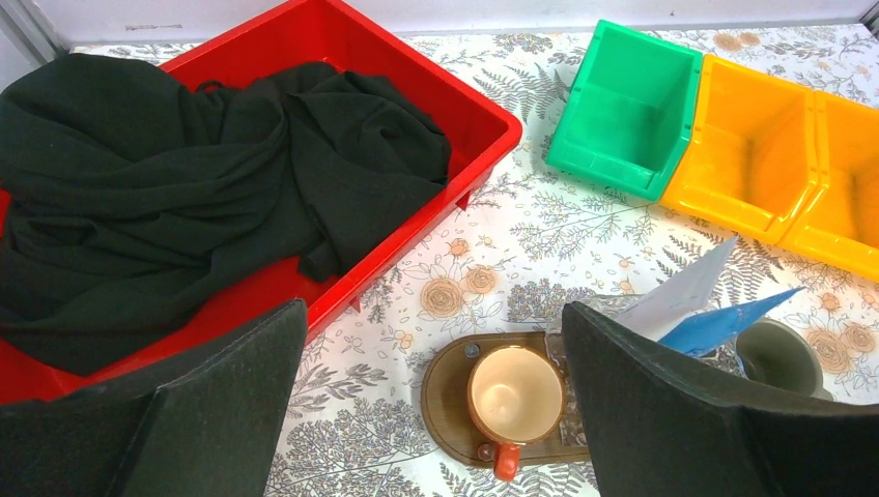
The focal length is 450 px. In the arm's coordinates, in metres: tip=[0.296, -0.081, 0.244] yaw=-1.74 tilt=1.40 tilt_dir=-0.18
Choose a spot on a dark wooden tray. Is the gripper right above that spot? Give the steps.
Dark wooden tray: pixel (459, 439)
Spot straight below the gripper: (416, 425)
Offset right in the picture ~ 0.031 m
Offset up in the picture ~ -0.014 m
Picture right, in the arm's axes = (cos(yaw), sin(yaw)) = (cos(-1.74), sin(-1.74)) = (-0.168, -0.986)
Picture up, in the arm's axes = (-sin(yaw), cos(yaw)) = (0.986, -0.168)
Move = offset right * picture right + offset up * picture up = 0.031 * (-0.168, -0.986) + (-0.014) * (0.986, -0.168) = (-0.019, -0.028) m
Target = tip + move = (0.296, -0.081) + (-0.019, -0.028) = (0.277, -0.109) m
Distance to move = sqrt((-0.019)**2 + (-0.028)**2) = 0.034 m
Lined up (within 0.02 m)? 0.034 >= 0.02, so no
